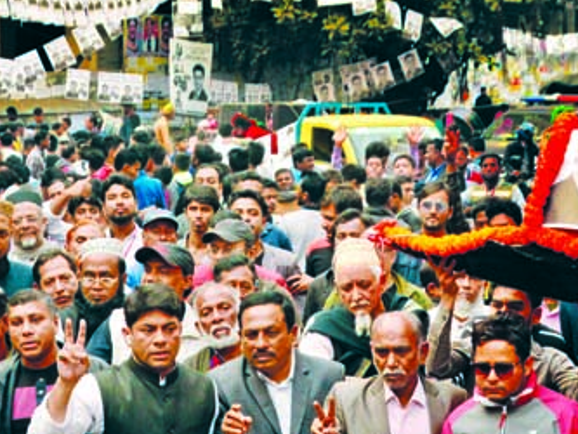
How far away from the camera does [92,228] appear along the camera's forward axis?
28.7 ft

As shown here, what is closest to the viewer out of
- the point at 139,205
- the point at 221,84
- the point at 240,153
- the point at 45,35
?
the point at 139,205

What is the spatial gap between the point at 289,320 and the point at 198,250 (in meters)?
3.42

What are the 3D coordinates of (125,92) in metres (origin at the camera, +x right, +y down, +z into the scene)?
(-2.52, -1.91, 22.78)

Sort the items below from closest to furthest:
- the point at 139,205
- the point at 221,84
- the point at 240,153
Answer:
the point at 139,205 → the point at 240,153 → the point at 221,84

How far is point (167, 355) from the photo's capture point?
18.0 ft

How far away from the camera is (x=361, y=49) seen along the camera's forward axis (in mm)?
35977

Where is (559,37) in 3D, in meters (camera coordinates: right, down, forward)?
(6.43, -4.26, 34.95)

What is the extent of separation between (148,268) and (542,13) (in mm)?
31663

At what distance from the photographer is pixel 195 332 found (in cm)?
714

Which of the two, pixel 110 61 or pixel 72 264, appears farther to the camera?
pixel 110 61

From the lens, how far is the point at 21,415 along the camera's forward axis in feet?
19.5

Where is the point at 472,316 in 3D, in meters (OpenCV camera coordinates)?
(0.92, 0.50, 7.32)

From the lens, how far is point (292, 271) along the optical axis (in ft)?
30.2

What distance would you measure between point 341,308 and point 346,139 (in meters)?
12.5

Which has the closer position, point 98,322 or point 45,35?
point 98,322

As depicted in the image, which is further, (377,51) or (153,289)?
(377,51)

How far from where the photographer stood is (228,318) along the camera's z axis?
267 inches

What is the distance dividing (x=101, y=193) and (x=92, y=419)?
6026 mm

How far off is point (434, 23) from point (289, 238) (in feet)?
78.8

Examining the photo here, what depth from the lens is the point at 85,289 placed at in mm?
7260

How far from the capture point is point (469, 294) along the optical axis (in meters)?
7.57

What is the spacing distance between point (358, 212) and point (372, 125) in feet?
38.2
